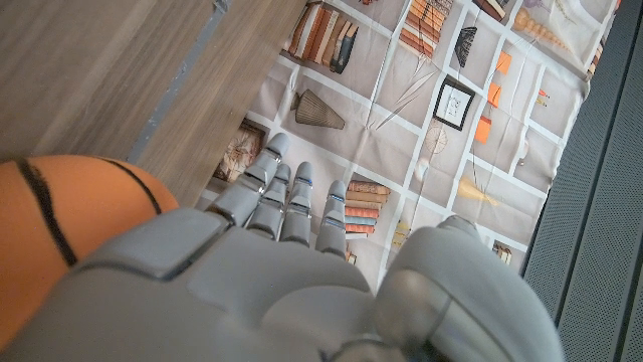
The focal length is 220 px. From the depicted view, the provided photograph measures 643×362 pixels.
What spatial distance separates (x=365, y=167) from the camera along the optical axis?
556 millimetres

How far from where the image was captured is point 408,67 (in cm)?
57.2

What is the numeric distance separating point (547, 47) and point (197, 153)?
3.044ft

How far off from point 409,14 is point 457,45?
15.3 centimetres

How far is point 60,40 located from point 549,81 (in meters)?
0.99

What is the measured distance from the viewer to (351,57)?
544 mm

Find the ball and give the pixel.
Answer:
(69, 236)

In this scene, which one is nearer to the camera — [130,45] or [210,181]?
[130,45]

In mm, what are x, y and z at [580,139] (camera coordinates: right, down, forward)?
(1140, -205, 999)

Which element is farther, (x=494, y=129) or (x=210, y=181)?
(x=494, y=129)

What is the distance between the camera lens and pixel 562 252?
100.7cm

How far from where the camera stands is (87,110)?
16.6 cm

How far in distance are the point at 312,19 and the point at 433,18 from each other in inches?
12.52

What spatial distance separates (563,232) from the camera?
100.1cm

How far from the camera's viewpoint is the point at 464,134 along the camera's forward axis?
608 millimetres

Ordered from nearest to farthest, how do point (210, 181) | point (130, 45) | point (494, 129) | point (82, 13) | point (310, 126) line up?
point (82, 13) < point (130, 45) < point (210, 181) < point (310, 126) < point (494, 129)

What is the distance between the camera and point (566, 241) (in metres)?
1.01

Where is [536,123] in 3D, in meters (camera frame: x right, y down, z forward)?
(0.615, -0.177, 0.653)
